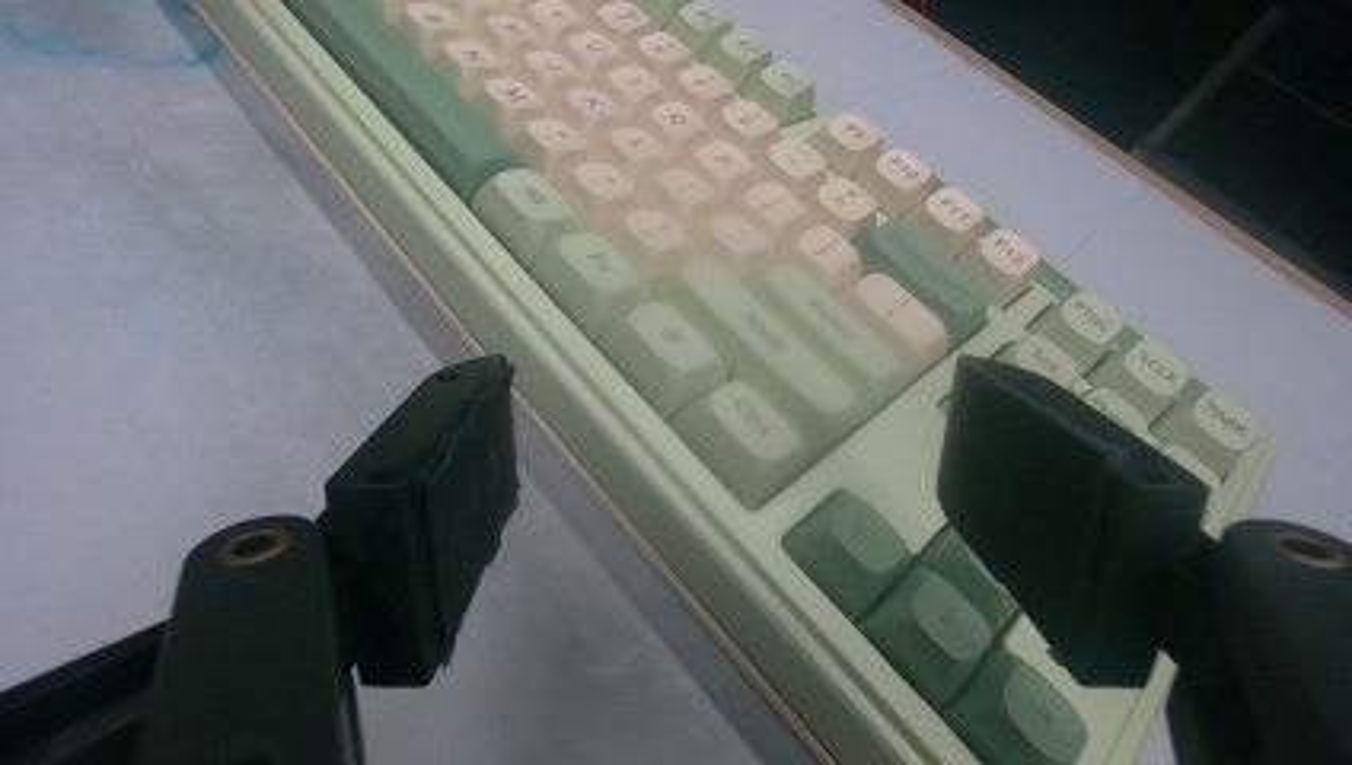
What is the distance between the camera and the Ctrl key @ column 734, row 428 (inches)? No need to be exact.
Around 5 in
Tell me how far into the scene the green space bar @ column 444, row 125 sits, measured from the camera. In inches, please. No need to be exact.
Around 6 in
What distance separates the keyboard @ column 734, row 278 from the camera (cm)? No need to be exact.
Around 16 cm
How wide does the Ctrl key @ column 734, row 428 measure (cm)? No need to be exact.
Around 2 cm
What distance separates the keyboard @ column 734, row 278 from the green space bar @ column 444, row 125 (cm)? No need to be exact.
Around 8 cm
